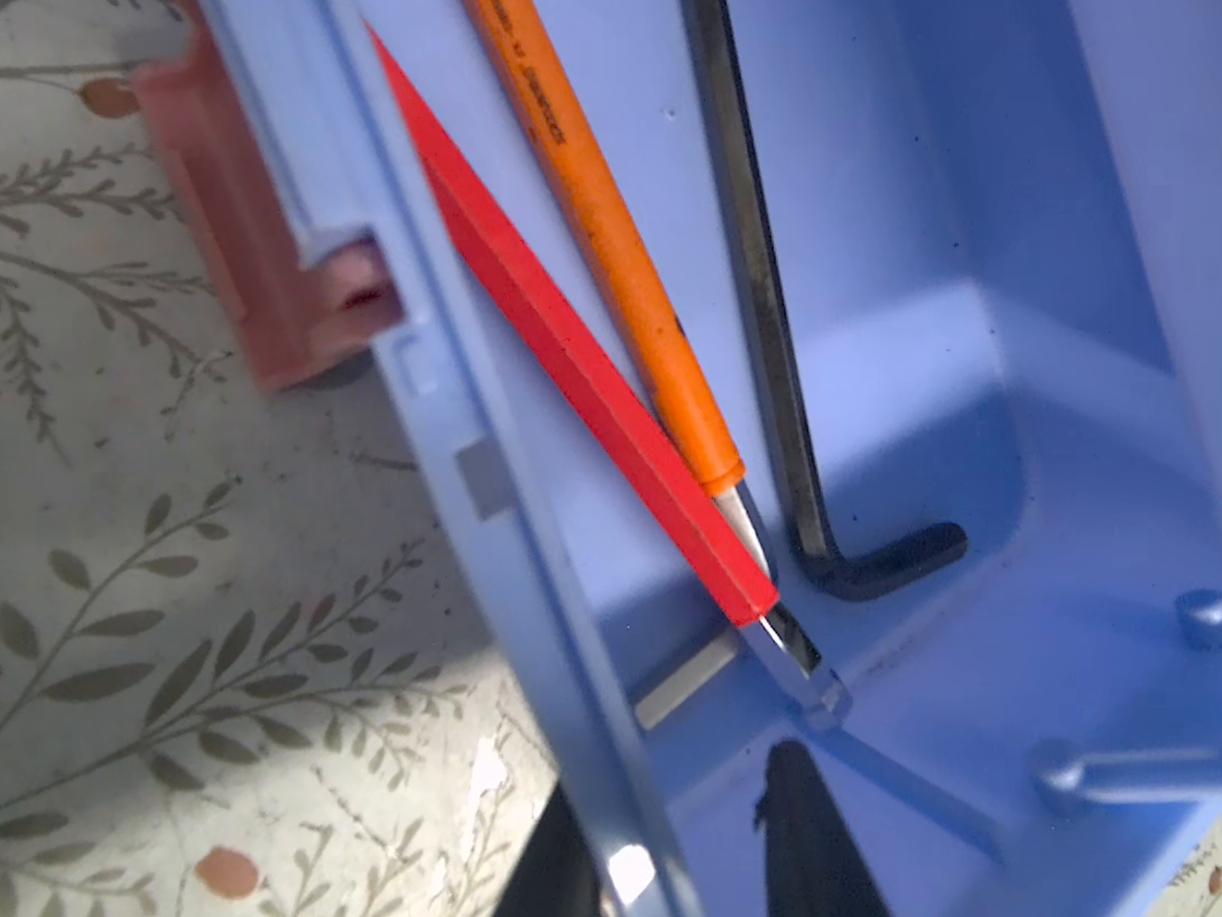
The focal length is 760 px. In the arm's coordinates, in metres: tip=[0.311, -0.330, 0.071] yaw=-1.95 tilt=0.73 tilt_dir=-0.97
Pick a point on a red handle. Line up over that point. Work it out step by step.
Red handle: pixel (491, 246)
Going straight down, the gripper lands at: (544, 678)
Error right in the image ≈ -0.016 m
Error up in the image ≈ 0.073 m
Image right, in the arm's axes = (cos(yaw), sin(yaw)) = (cos(-1.95), sin(-1.95)) = (-0.370, -0.929)
Image up, in the arm's axes = (-sin(yaw), cos(yaw)) = (0.929, -0.370)
Move = error right × image right + error up × image up = -0.016 × (-0.370, -0.929) + 0.073 × (0.929, -0.370) = (0.074, -0.012) m
Target = tip + move = (0.311, -0.330) + (0.074, -0.012) = (0.385, -0.342) m
Length of the move = √(0.074² + (-0.012)²) = 0.075 m
Lined up to begin with (within 0.02 m)? 0.075 ≥ 0.02, so no
